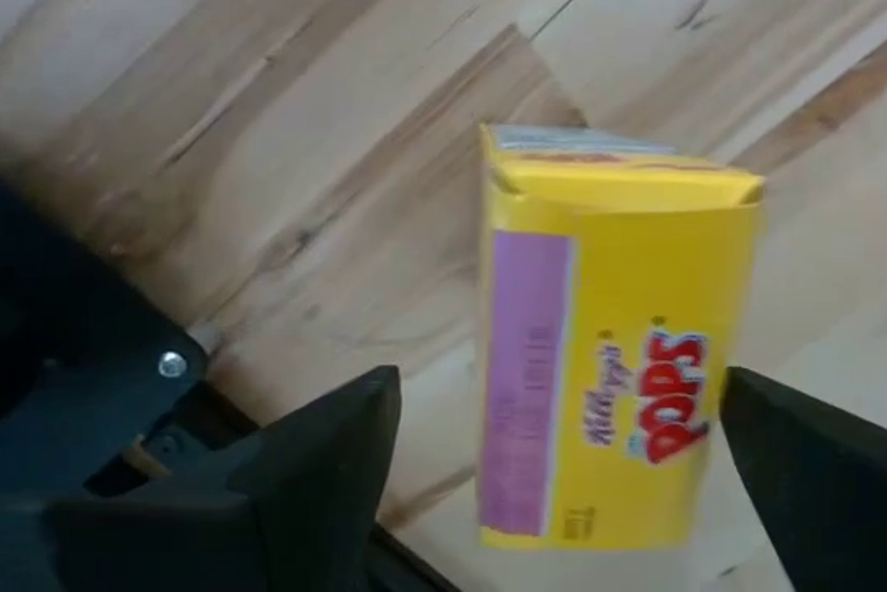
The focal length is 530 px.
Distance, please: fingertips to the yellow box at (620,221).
4.2 cm
